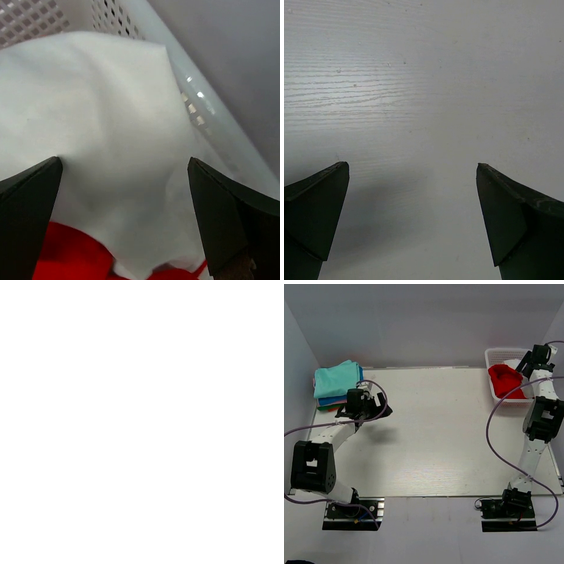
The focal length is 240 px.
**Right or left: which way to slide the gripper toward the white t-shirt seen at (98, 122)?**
That's left.

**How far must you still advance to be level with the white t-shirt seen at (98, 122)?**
Approx. 2.2 centimeters.

